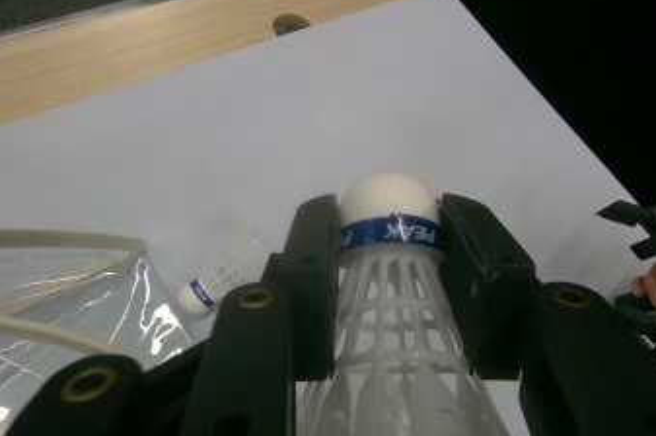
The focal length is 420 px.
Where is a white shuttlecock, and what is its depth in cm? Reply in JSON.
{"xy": [234, 267], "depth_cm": 31.6}
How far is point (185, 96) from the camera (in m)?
0.407
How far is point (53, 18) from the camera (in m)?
1.114
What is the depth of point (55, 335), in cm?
14.2
